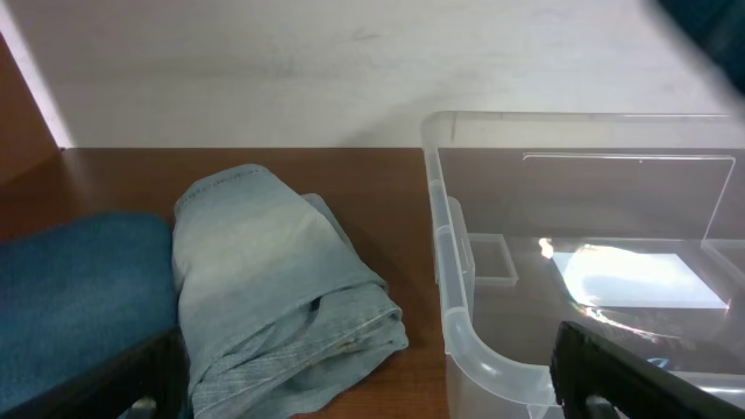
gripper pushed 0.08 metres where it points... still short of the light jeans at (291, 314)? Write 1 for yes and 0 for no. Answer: 1
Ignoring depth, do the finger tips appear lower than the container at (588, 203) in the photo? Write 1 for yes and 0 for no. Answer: 1.
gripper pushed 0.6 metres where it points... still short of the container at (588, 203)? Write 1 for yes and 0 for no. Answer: 0
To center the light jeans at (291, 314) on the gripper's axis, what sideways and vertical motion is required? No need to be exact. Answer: In gripper coordinates, pointing the fingers straight at the light jeans at (291, 314) calls for a shift of 0.06 metres left and 0.11 metres down.
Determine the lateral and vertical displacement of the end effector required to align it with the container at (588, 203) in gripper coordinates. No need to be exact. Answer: The alignment correction needed for the container at (588, 203) in the end effector's frame is 0.22 metres right and 0.09 metres down.
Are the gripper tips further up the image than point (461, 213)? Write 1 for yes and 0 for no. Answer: 0.
